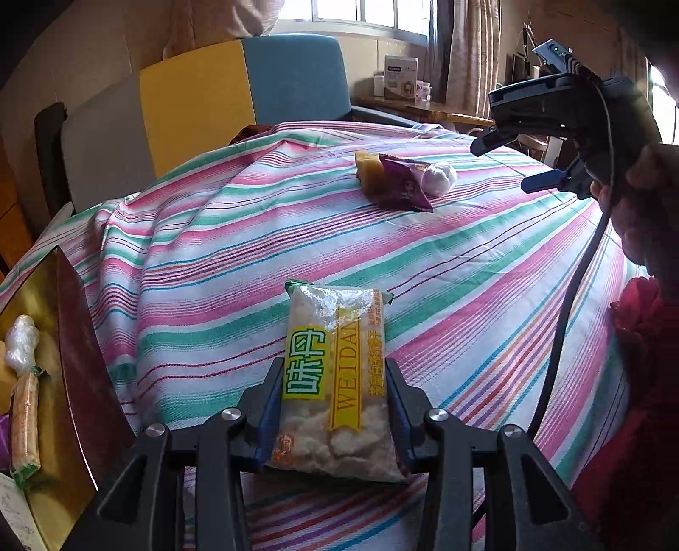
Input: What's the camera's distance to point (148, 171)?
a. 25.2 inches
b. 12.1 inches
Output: a
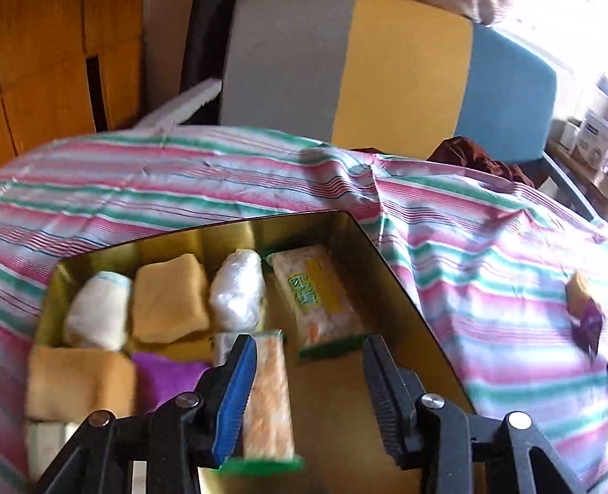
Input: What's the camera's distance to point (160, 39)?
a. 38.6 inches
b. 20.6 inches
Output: a
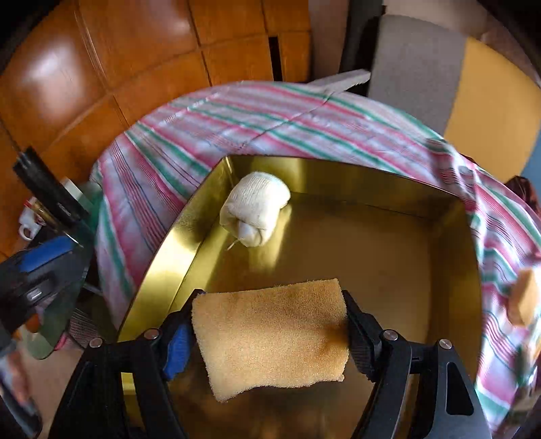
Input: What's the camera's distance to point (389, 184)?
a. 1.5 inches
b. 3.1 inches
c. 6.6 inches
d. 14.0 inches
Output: c
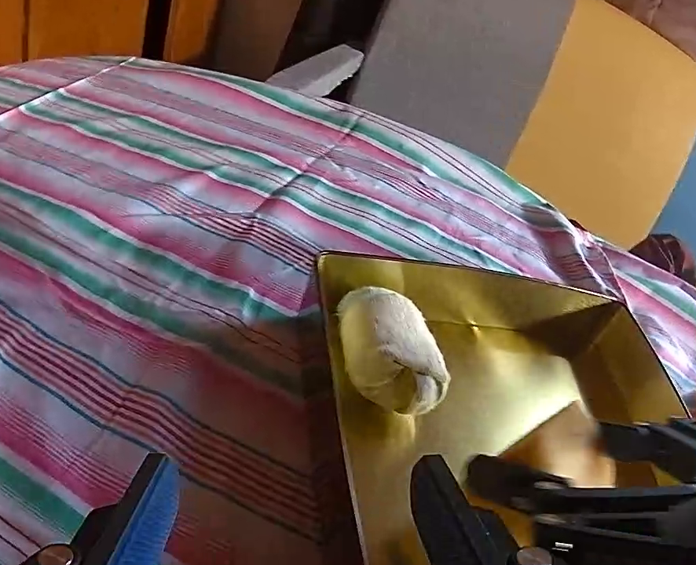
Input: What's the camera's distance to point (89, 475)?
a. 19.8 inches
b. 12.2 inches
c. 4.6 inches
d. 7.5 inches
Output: d
